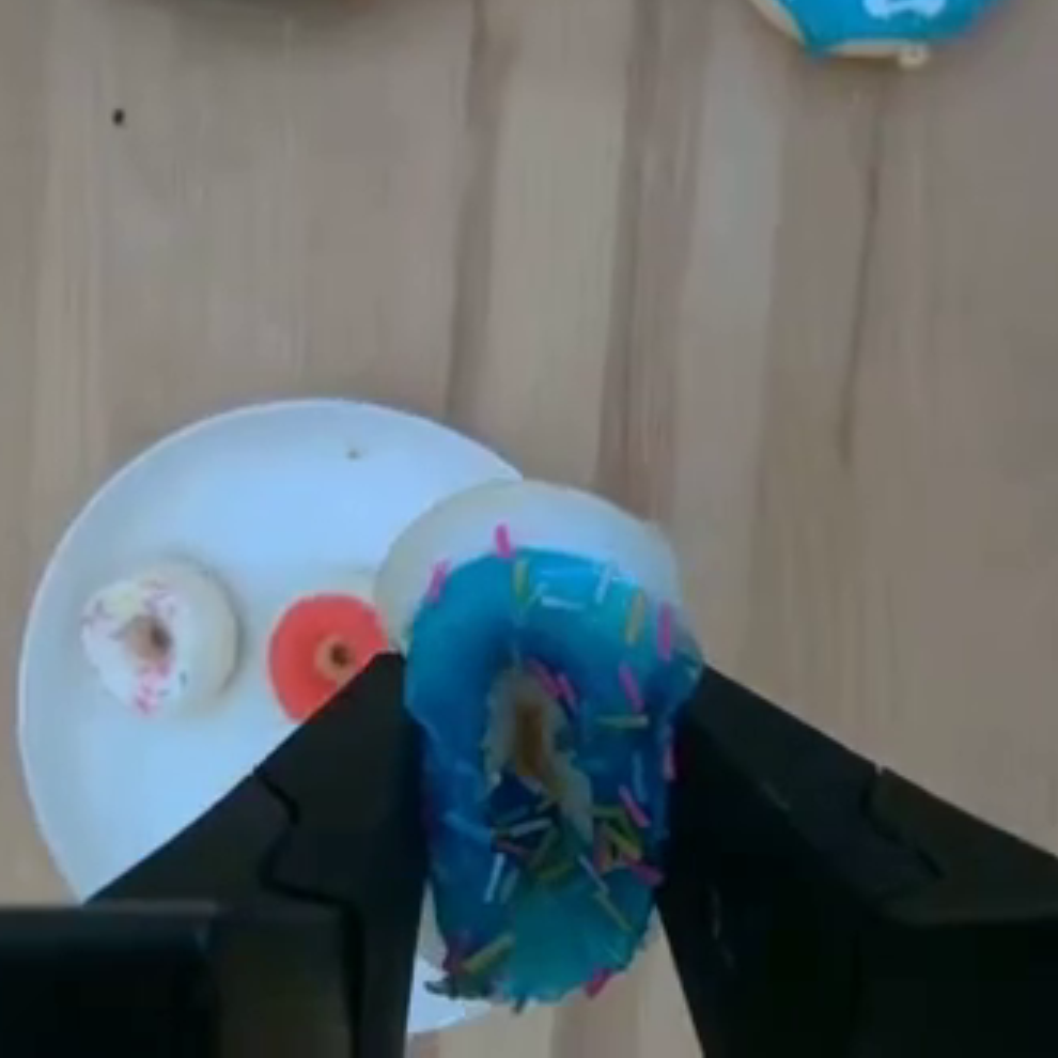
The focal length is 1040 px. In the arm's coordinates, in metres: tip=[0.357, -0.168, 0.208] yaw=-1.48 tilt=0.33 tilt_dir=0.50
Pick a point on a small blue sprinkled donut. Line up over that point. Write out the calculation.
Small blue sprinkled donut: at (537, 771)
Where the gripper would land: (517, 672)
Gap right in the picture ≈ 0.003 m
Gap up in the picture ≈ -0.004 m
Picture right, in the arm's axes = (cos(yaw), sin(yaw)) = (cos(-1.48), sin(-1.48)) = (0.091, -0.996)
Picture up, in the arm's axes = (-sin(yaw), cos(yaw)) = (0.996, 0.091)
Move = gap right * picture right + gap up * picture up = 0.003 * (0.091, -0.996) + (-0.004) * (0.996, 0.091) = (-0.004, -0.003) m
Target = tip + move = (0.357, -0.168) + (-0.004, -0.003) = (0.353, -0.171) m
Distance to move = sqrt((-0.004)^2 + (-0.003)^2) = 0.005 m
Lined up before the move (within 0.02 m)? 0.005 < 0.02, so yes
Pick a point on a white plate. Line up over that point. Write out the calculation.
White plate: at (158, 514)
Where the gripper would land: (517, 672)
Gap right in the picture ≈ -0.122 m
Gap up in the picture ≈ 0.002 m
Picture right, in the arm's axes = (cos(yaw), sin(yaw)) = (cos(-1.48), sin(-1.48)) = (0.091, -0.996)
Picture up, in the arm's axes = (-sin(yaw), cos(yaw)) = (0.996, 0.091)
Move = gap right * picture right + gap up * picture up = -0.122 * (0.091, -0.996) + 0.002 * (0.996, 0.091) = (-0.009, 0.122) m
Target = tip + move = (0.357, -0.168) + (-0.009, 0.122) = (0.348, -0.046) m
Distance to move = sqrt((-0.009)^2 + 0.122^2) = 0.122 m
Lined up before the move (within 0.02 m)? 0.122 >= 0.02, so no
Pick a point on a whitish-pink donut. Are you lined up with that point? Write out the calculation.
Whitish-pink donut: at (158, 639)
Where the gripper would land: (517, 672)
Gap right in the picture ≈ -0.121 m
Gap up in the picture ≈ -0.037 m, after correcting for the viewing angle (in raw pixels, the point is above the landing spot)
Picture right, in the arm's axes = (cos(yaw), sin(yaw)) = (cos(-1.48), sin(-1.48)) = (0.091, -0.996)
Picture up, in the arm's axes = (-sin(yaw), cos(yaw)) = (0.996, 0.091)
Move = gap right * picture right + gap up * picture up = -0.121 * (0.091, -0.996) + (-0.037) * (0.996, 0.091) = (-0.048, 0.117) m
Target = tip + move = (0.357, -0.168) + (-0.048, 0.117) = (0.309, -0.051) m
Distance to move = sqrt((-0.048)^2 + 0.117^2) = 0.126 m
Lined up (within 0.02 m)? 0.126 >= 0.02, so no
